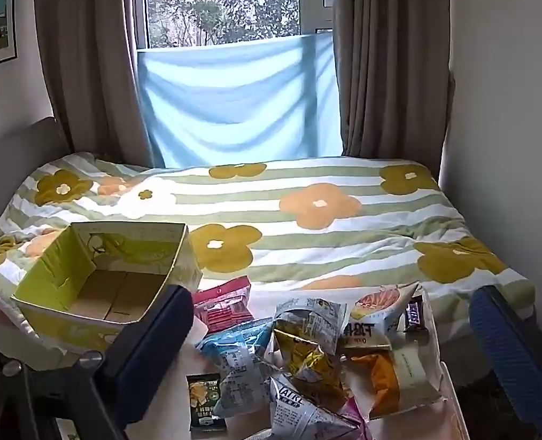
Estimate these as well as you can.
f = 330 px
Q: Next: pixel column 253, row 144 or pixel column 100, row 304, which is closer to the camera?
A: Closer: pixel column 100, row 304
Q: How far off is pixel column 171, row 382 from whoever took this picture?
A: Around 45 centimetres.
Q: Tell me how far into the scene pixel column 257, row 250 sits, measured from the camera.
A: 99 centimetres, roughly.
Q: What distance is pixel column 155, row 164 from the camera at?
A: About 175 centimetres from the camera.
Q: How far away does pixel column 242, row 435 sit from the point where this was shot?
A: Around 37 centimetres.
